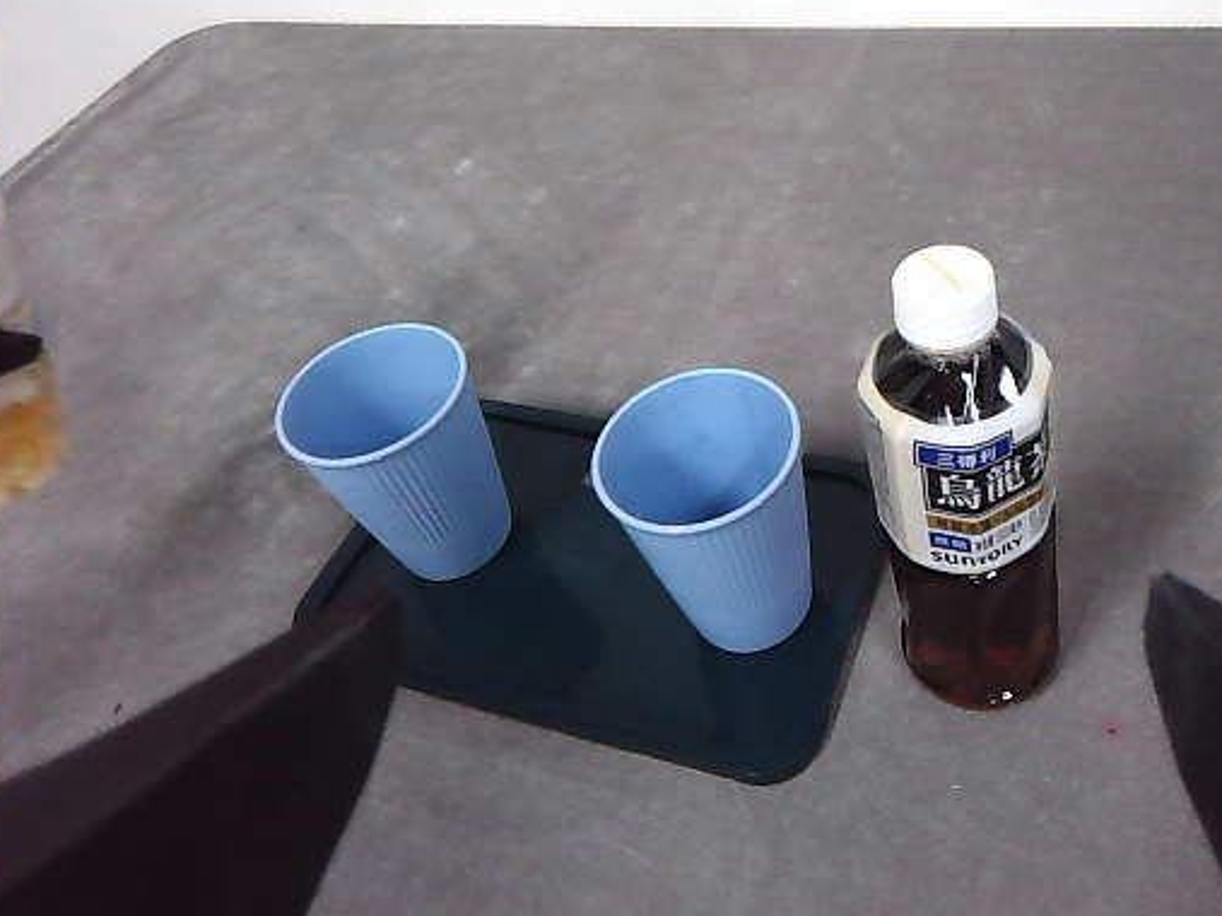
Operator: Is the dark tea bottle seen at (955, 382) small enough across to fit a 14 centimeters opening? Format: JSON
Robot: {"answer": true}
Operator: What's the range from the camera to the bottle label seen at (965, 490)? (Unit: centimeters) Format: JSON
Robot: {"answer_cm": 34.1}
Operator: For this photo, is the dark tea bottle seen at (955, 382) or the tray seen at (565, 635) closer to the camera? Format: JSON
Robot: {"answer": "dark tea bottle"}
